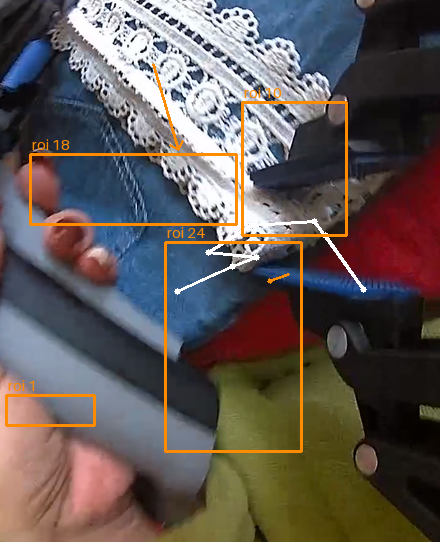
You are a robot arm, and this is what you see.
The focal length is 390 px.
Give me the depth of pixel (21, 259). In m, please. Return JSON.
{"result_m": 0.102}
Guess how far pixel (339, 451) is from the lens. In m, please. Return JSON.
{"result_m": 0.113}
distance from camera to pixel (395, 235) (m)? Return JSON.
{"result_m": 0.132}
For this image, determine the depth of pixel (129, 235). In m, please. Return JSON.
{"result_m": 0.165}
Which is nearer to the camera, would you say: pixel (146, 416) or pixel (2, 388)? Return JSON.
{"result": "pixel (2, 388)"}
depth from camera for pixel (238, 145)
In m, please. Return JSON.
{"result_m": 0.129}
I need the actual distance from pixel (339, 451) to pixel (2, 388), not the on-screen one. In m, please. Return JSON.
{"result_m": 0.100}
